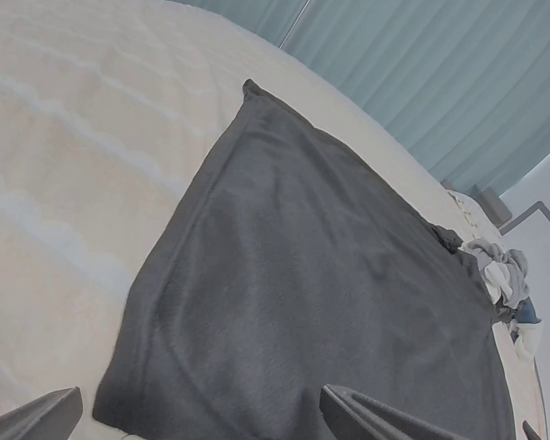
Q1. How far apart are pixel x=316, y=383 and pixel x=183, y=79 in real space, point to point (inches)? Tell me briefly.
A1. Best guess: 12.3 inches.

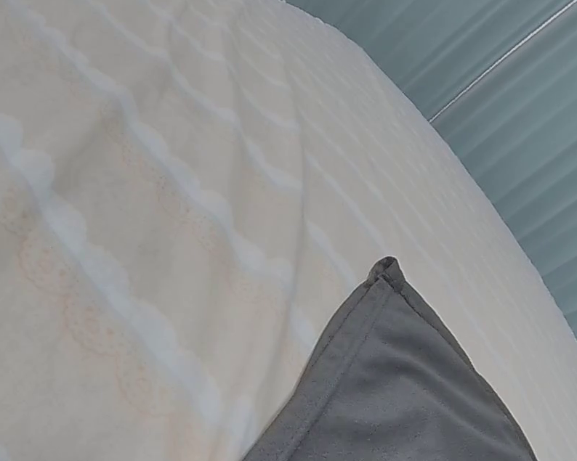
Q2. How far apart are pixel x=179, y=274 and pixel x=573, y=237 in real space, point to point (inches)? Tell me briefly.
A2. Best guess: 64.6 inches.

